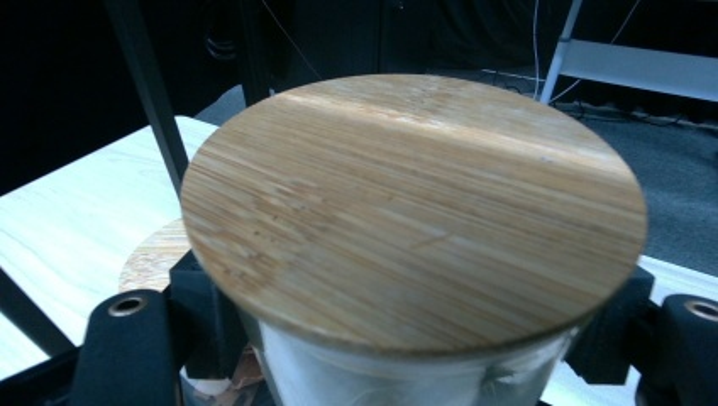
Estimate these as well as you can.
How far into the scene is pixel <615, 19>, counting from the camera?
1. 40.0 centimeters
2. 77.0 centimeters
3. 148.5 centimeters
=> 3. 148.5 centimeters
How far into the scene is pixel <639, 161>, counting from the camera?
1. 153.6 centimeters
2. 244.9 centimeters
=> 1. 153.6 centimeters
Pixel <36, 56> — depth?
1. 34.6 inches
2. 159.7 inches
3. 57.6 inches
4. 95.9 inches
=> 1. 34.6 inches
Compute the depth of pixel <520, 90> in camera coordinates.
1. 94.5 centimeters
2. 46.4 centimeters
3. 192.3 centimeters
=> 3. 192.3 centimeters
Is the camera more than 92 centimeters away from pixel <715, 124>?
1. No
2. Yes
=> 2. Yes
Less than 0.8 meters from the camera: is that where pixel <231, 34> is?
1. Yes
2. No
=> 2. No
